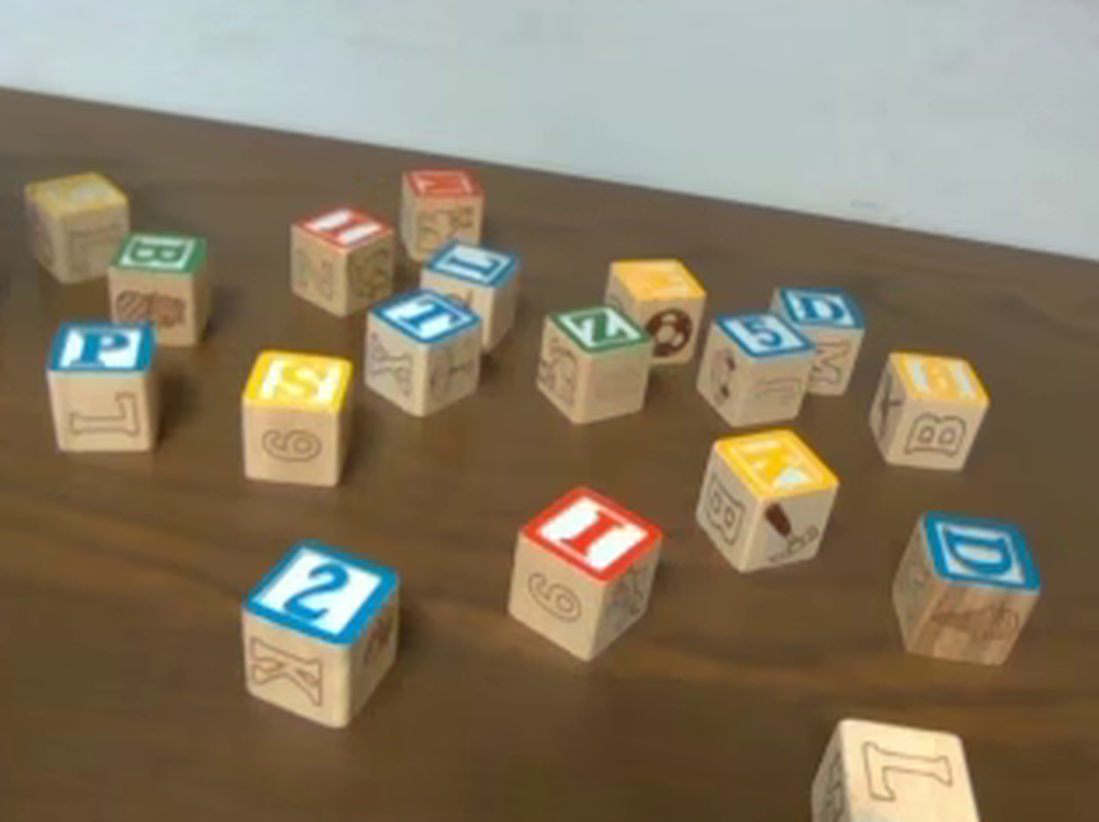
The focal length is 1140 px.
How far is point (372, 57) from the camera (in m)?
0.57
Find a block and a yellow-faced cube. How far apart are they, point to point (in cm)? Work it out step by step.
Block: pixel (327, 603), depth ≈ 27.9 cm
Yellow-faced cube: pixel (302, 383), depth ≈ 35.4 cm
Gap across the image ≈ 6.4 cm
Depth gap = 35.4 - 27.9 = 7.5 cm
Total distance = √(gap across the image² + depth gap²) = √(6.4² + 7.5²) = 9.9 cm
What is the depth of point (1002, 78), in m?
0.55
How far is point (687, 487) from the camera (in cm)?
38.9
